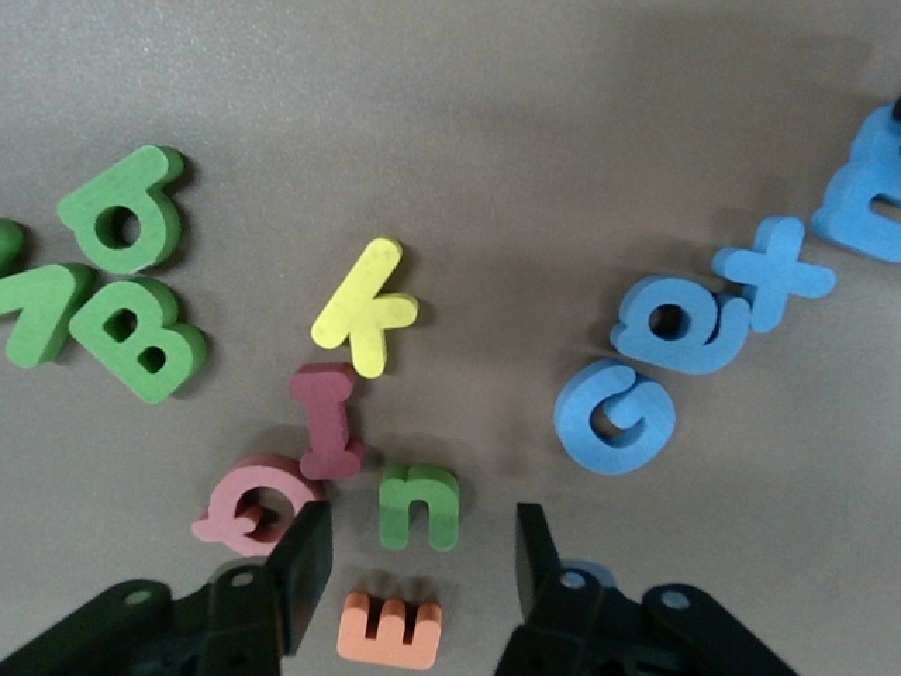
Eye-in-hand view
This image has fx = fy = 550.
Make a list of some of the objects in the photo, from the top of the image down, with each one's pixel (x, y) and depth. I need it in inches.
green foam letter: [135, 183]; 5.3 in
blue foam letter: [846, 217]; 5.4 in
blue foam letter: [772, 272]; 5.5 in
green foam letter: [45, 297]; 5.6 in
green foam letter: [133, 328]; 5.9 in
blue foam letter: [714, 330]; 5.7 in
pink foam letter: [324, 390]; 5.8 in
blue foam letter: [638, 404]; 5.9 in
green foam letter: [434, 486]; 6.1 in
pink foam letter: [230, 520]; 6.2 in
orange foam letter: [385, 641]; 6.7 in

